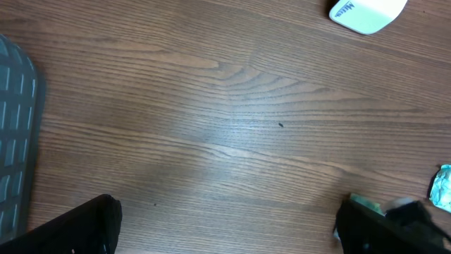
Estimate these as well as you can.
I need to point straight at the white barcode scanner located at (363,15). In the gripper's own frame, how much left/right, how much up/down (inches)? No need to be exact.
right 8 inches and up 3 inches
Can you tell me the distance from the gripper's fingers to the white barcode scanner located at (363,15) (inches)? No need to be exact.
15 inches
